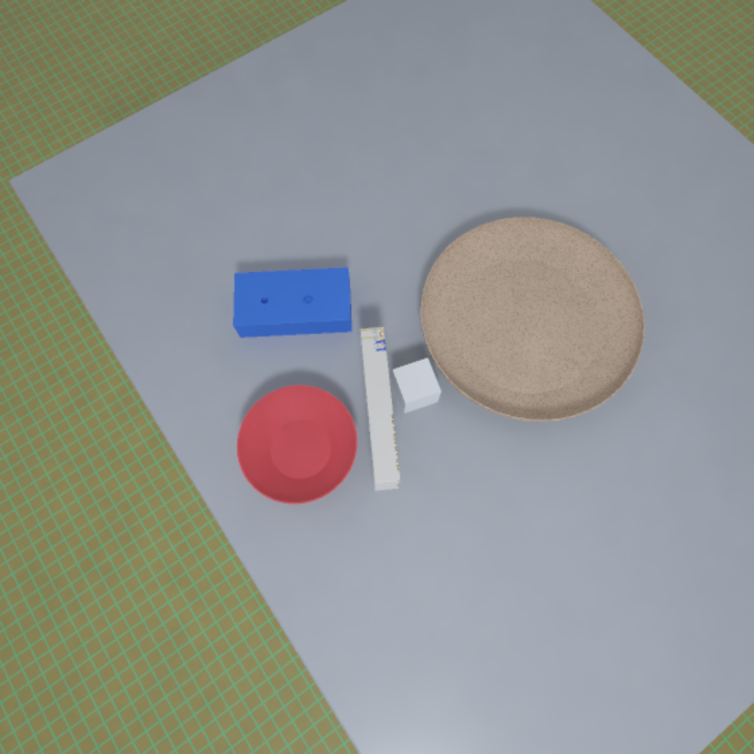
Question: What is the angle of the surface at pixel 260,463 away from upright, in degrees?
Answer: 46

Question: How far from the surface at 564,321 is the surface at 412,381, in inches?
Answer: 7.1

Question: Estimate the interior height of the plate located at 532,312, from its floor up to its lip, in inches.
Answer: 1.0

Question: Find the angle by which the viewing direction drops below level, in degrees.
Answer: 71

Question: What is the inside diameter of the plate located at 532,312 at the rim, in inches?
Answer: 8.5

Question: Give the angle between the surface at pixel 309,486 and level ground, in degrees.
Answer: 44

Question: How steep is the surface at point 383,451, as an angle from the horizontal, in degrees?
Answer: 0

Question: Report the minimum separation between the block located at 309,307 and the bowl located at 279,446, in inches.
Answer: 2.5

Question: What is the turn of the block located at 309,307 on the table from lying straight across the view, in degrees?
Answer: 3

